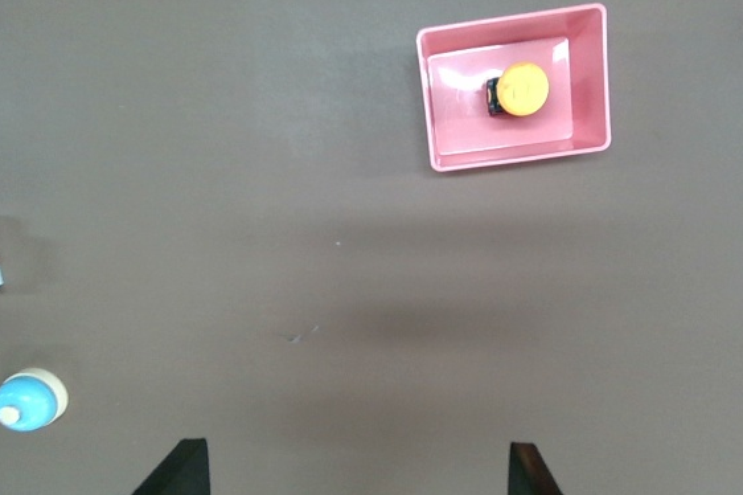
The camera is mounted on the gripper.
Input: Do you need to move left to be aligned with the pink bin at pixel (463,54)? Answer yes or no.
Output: No
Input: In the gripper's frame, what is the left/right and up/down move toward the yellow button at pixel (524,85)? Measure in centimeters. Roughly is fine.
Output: Right 11 cm, then up 17 cm
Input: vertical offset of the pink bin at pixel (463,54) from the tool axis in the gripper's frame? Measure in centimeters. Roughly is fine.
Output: Up 22 cm
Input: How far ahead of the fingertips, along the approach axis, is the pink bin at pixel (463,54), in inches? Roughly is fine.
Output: 13 in
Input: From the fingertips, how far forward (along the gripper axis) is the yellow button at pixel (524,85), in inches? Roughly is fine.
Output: 10 in
